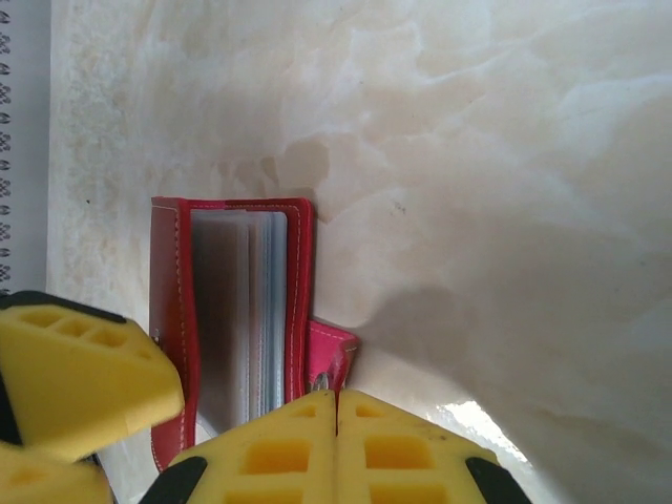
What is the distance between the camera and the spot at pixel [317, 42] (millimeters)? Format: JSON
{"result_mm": 136}

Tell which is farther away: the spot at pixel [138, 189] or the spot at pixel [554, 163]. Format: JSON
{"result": "spot at pixel [138, 189]"}

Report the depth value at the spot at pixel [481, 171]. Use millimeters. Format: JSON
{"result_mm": 95}

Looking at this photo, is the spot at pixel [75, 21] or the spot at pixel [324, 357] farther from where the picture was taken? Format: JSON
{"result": "spot at pixel [75, 21]"}

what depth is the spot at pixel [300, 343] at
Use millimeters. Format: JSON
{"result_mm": 137}

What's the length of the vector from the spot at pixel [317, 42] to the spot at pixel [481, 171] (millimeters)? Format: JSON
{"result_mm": 77}

